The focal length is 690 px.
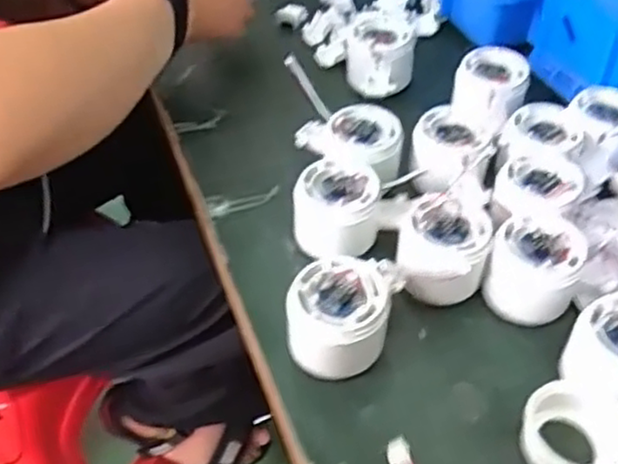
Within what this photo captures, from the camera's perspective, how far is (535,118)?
1.741ft

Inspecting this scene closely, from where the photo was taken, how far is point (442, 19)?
2.357ft

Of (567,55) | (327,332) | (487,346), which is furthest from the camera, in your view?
(567,55)

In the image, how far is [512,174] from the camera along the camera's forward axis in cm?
48.8

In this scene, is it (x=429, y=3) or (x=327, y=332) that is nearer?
(x=327, y=332)

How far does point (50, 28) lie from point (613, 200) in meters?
0.420

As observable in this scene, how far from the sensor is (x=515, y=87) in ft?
1.844

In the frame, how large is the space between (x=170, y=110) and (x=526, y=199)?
0.313 meters

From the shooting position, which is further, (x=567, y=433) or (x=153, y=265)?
(x=153, y=265)

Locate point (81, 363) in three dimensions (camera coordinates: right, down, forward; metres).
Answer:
(-0.227, 0.131, 0.706)

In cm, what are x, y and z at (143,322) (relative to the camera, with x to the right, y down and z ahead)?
(-16.2, 8.8, 68.7)

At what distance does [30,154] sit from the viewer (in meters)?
0.428

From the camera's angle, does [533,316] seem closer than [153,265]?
Yes

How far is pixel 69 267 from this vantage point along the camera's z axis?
679 millimetres

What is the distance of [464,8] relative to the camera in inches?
27.23

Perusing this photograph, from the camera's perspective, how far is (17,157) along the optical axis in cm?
42.1

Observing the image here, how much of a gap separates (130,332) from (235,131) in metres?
0.239

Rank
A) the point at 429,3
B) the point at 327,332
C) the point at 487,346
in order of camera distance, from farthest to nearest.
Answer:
the point at 429,3
the point at 487,346
the point at 327,332

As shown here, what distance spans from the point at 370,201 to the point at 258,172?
12.2cm

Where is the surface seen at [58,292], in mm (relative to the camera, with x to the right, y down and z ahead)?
(-239, 58, 674)

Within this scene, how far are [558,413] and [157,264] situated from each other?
408 mm

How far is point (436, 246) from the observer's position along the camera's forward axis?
0.440 m

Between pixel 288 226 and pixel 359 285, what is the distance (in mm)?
110
